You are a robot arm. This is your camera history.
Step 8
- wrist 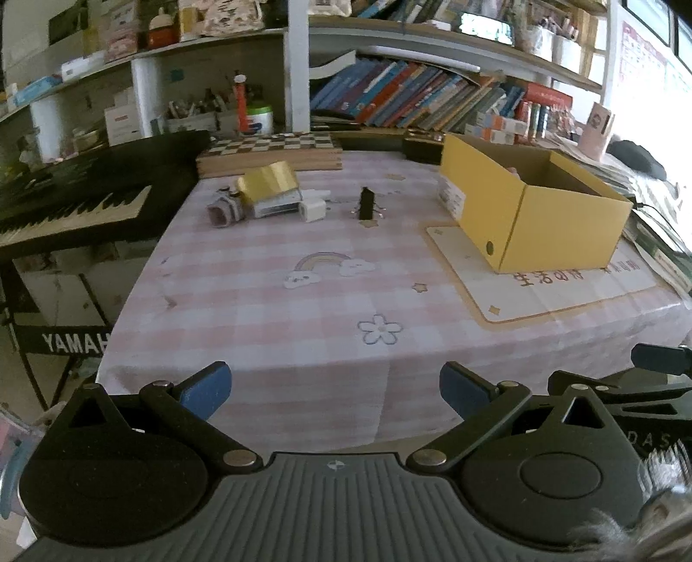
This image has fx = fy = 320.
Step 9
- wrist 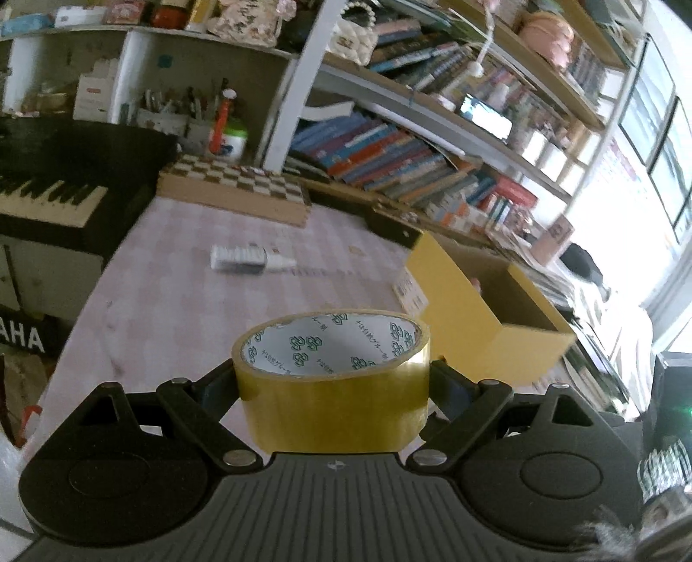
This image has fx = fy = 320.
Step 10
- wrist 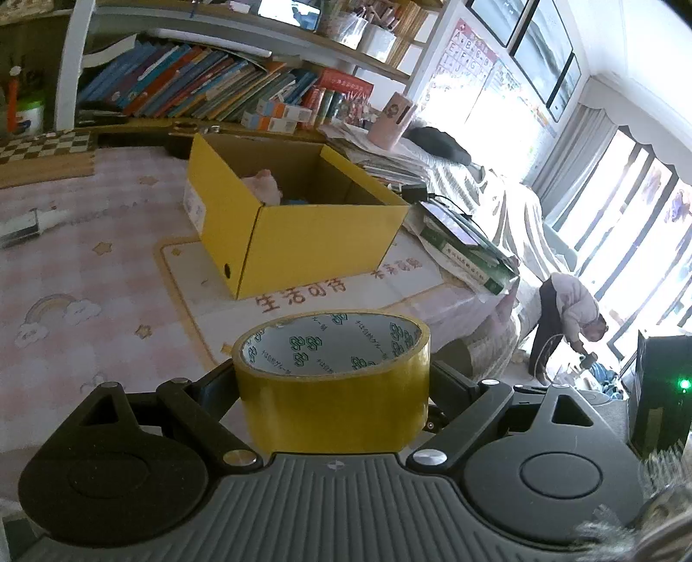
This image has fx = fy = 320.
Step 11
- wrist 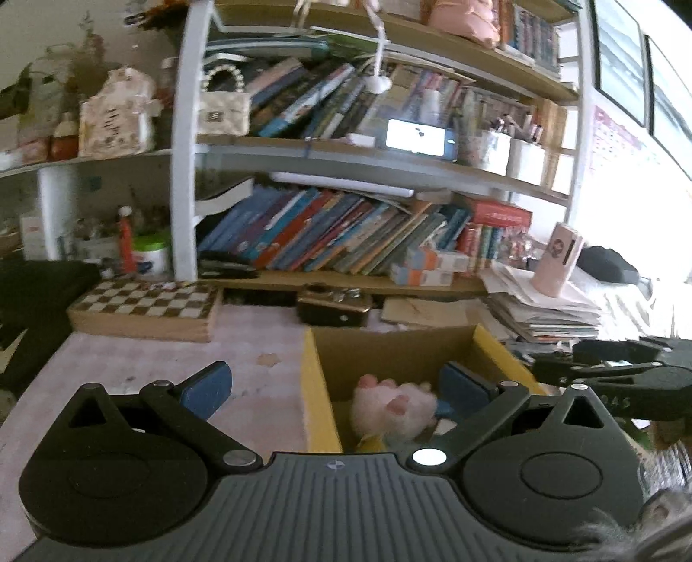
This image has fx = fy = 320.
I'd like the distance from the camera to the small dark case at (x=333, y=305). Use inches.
~21.8 in
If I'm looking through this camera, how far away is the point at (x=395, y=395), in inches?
~12.6 in
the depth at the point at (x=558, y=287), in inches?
~23.5 in
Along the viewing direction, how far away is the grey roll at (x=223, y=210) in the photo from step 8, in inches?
~15.5 in
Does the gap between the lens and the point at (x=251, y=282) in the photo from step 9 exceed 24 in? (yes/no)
no
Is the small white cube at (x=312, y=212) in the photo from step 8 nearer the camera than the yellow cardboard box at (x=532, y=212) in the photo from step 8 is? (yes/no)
no
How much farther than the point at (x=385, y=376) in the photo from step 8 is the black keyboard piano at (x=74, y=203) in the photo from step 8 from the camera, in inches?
~8.6 in
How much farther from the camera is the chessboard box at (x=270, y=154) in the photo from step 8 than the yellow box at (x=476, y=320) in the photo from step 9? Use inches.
8.0 in
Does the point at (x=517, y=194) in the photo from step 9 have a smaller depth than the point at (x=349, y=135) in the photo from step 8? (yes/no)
no
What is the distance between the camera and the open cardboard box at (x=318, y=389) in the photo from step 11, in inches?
~10.6 in
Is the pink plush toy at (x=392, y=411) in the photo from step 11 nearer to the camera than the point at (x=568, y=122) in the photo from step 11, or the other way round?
the pink plush toy at (x=392, y=411) in the photo from step 11
